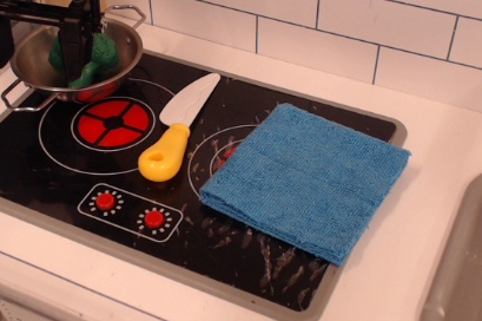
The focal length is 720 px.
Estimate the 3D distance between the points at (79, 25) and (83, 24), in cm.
0.6
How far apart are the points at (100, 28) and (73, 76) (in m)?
0.041
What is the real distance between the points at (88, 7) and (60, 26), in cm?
2.4
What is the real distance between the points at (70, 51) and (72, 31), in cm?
1.7
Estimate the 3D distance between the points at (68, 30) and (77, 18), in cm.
1.0
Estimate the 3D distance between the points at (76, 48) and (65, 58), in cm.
1.3
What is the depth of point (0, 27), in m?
0.497
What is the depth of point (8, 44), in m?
0.513
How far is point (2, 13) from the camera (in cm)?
48.0
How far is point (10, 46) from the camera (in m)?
0.515
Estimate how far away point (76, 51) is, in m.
0.477
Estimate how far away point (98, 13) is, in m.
0.470
